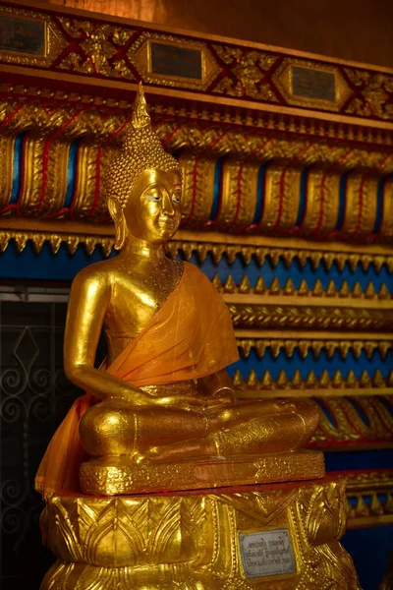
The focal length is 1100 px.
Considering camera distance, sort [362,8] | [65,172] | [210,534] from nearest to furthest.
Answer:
1. [210,534]
2. [65,172]
3. [362,8]

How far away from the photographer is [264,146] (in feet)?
15.1

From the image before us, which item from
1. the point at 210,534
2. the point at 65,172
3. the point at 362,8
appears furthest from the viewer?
the point at 362,8

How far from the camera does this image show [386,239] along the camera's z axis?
5145 millimetres

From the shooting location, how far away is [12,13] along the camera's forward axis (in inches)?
158

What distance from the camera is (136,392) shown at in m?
3.60

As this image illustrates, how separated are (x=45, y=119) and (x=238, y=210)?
0.98 m

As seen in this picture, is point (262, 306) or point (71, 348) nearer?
point (71, 348)

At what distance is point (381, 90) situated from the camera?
4.85m

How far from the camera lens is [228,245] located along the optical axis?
480 cm

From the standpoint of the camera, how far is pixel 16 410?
4383mm

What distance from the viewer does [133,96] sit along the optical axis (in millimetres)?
4223

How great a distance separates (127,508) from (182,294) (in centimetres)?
88

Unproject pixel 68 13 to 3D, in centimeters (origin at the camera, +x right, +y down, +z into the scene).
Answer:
(-48, -106, 414)

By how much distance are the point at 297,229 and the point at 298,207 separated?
117 mm

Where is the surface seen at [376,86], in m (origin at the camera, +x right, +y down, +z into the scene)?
(0.80, -0.92, 4.85)

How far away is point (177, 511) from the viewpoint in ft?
11.2

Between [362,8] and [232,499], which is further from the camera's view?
[362,8]

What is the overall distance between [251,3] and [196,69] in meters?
0.71

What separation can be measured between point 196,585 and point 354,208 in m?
2.17

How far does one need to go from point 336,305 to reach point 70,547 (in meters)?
2.12

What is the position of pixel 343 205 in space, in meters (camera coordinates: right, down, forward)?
(0.66, -0.41, 4.95)
